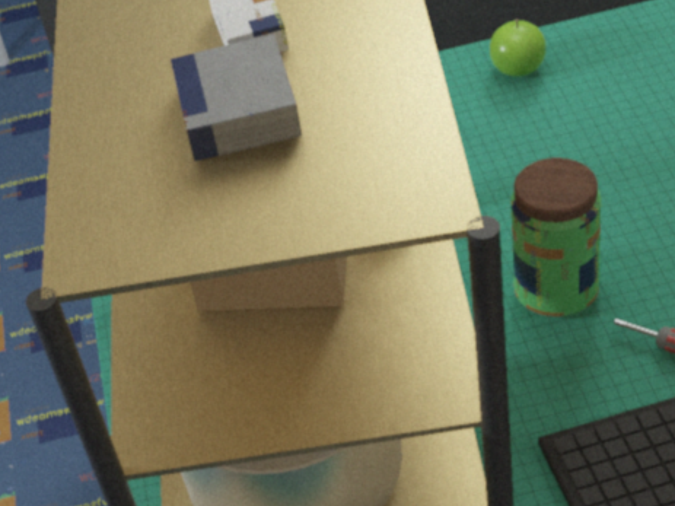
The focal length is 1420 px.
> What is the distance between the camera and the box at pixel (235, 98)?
959 mm
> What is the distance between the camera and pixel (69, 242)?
919 mm
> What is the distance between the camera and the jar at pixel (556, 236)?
1263 mm
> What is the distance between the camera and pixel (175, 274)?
887 mm
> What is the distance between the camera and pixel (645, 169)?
1470 mm
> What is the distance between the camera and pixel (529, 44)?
1562 mm
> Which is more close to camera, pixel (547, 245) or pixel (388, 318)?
pixel (388, 318)
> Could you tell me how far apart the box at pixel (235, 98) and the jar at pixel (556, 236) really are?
411 mm
